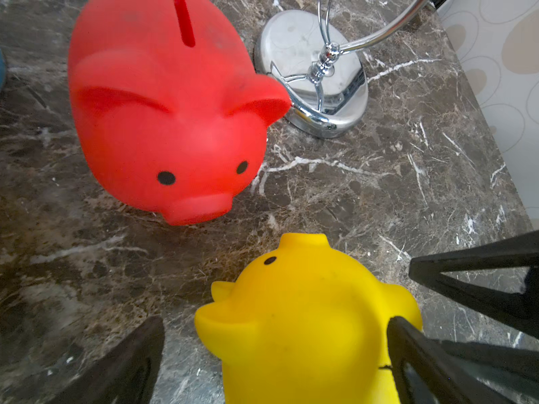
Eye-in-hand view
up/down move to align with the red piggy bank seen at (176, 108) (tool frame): 78 mm up.
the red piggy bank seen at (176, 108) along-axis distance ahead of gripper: 33 mm.
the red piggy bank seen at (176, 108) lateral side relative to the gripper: Left.
